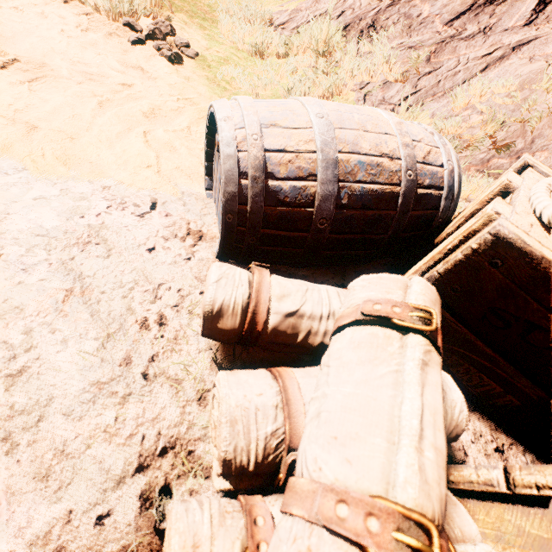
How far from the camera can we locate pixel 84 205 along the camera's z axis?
3.77 feet

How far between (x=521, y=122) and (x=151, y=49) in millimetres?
3016

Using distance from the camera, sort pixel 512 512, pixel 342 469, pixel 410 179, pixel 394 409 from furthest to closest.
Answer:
pixel 410 179 → pixel 512 512 → pixel 394 409 → pixel 342 469

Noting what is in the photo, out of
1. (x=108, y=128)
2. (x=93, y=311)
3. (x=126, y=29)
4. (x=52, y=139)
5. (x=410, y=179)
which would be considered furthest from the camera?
(x=126, y=29)

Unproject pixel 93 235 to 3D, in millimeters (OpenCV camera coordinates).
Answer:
(-705, -155, 1067)

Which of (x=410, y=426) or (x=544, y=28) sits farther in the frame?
(x=544, y=28)

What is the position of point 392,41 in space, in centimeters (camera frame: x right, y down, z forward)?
(108, -219, 258)

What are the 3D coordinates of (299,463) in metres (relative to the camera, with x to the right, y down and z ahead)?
(0.04, 0.33, 0.48)

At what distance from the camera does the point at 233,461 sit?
0.55 m

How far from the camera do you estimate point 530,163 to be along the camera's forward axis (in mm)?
1021

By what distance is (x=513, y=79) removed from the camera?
2.01m

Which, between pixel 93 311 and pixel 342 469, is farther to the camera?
pixel 93 311

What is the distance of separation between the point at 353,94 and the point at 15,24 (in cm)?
278

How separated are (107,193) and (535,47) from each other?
303 cm

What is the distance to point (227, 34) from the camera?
323 centimetres

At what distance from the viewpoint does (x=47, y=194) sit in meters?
1.14

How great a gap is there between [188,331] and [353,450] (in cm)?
64

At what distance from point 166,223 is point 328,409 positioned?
1005 millimetres

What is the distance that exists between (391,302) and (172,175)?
133 cm

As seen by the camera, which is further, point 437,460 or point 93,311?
point 93,311

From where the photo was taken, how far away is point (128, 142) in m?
1.54

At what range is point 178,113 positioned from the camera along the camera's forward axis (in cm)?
197

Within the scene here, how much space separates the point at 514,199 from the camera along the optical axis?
2.84 feet
